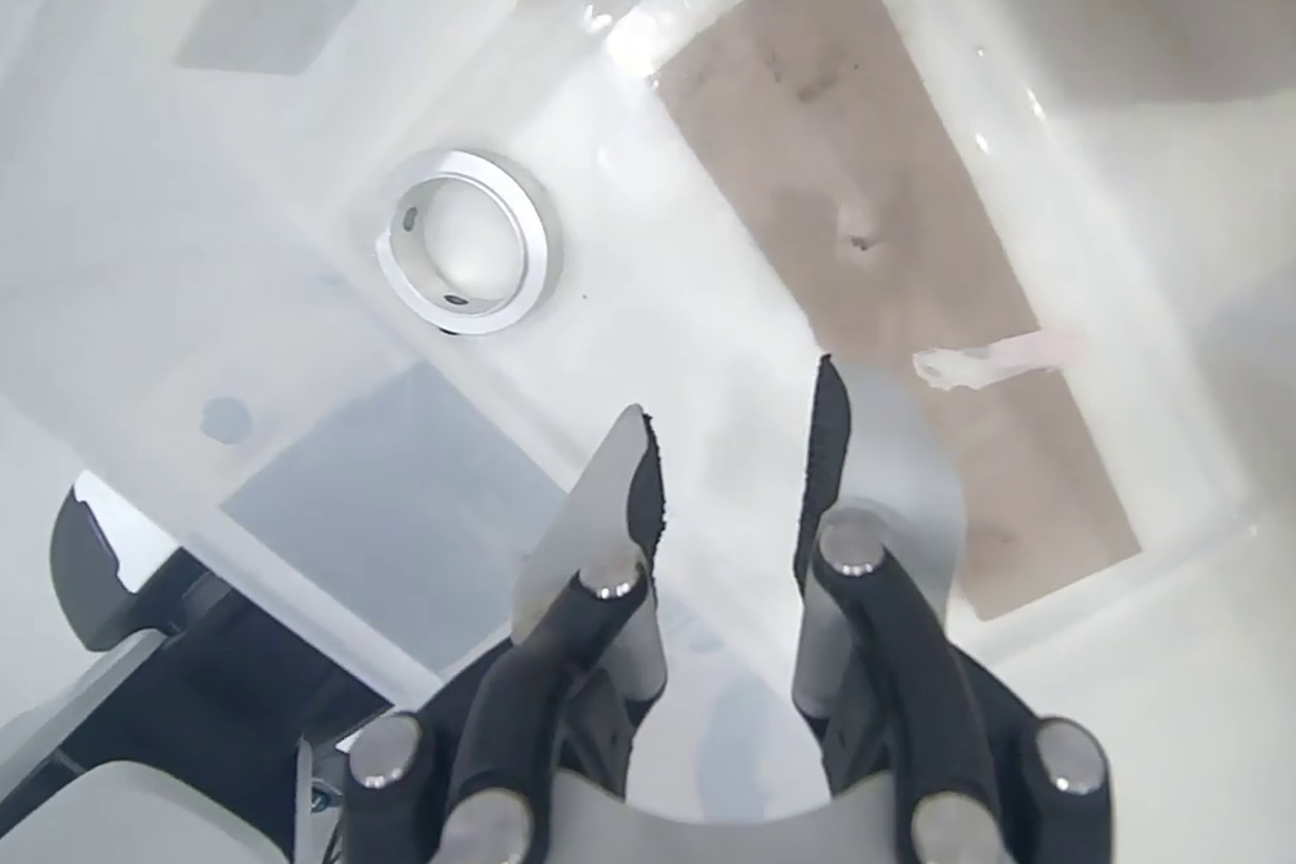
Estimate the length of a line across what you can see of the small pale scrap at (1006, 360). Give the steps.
Actual size ≈ 4.8 cm
Opposite edges: (918, 376), (1076, 349)
Size in the image = √((1076 - 918)² + (376 - 349)²) = 160 px
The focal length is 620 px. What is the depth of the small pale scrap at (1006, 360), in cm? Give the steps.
Distance = focal length × actual size / size in the image = 620 × 4.8 / 160 = 18.6 cm
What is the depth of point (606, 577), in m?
0.085
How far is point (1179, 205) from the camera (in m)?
0.166
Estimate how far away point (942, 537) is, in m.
0.093
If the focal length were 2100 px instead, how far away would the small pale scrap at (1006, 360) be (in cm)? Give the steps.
Distance = focal length × actual size / size in the image = 2100 × 4.8 / 160 = 63.0 cm
